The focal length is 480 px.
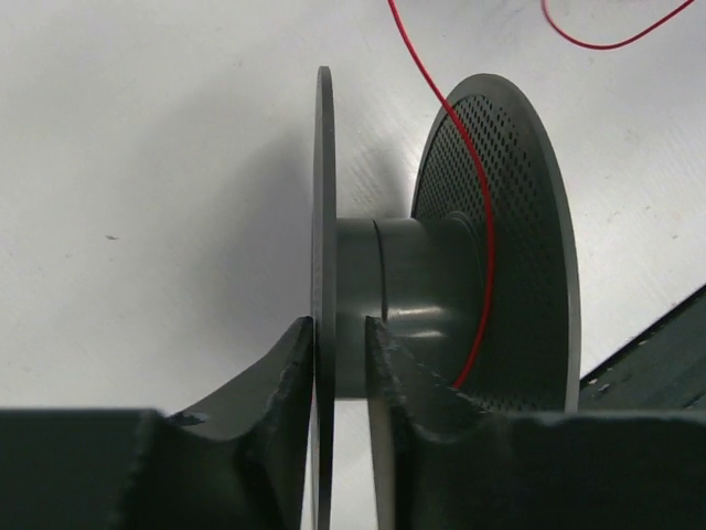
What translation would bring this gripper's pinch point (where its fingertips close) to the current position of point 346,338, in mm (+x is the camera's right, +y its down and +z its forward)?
(2, 6, 19)

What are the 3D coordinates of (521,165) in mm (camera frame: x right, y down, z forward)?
(54, -32, 155)

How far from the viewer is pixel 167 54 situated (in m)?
0.289

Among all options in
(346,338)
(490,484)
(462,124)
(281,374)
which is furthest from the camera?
(462,124)

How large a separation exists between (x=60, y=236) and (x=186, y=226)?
0.080m

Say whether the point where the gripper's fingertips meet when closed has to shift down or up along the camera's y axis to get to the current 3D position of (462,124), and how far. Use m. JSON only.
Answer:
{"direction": "up", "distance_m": 0.077}

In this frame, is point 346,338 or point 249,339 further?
point 249,339

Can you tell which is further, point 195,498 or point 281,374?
point 281,374

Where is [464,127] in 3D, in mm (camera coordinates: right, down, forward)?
(45, -55, 194)

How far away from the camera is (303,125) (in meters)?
0.301

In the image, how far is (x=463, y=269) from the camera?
0.178 metres

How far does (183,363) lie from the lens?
314 millimetres

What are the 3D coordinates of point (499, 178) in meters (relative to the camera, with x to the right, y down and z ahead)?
(0.051, -0.030, 0.169)

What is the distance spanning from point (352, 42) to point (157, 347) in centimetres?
23.2

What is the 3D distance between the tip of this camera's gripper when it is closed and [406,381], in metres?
0.059

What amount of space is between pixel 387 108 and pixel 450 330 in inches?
7.12

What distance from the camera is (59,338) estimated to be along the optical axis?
1.003 feet

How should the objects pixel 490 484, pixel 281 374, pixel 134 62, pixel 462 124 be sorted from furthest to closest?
1. pixel 134 62
2. pixel 462 124
3. pixel 281 374
4. pixel 490 484

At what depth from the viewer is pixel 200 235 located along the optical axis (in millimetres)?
304

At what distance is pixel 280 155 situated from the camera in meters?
0.302

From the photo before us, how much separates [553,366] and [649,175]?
0.821ft

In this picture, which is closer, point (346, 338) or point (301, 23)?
point (346, 338)

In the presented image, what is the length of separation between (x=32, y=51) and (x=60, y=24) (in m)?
0.023

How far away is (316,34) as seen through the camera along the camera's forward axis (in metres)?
0.295

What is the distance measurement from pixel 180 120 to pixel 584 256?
0.279m

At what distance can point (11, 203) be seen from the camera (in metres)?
0.293

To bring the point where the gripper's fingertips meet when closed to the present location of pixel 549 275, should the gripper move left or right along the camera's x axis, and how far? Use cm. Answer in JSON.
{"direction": "right", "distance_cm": 6.2}
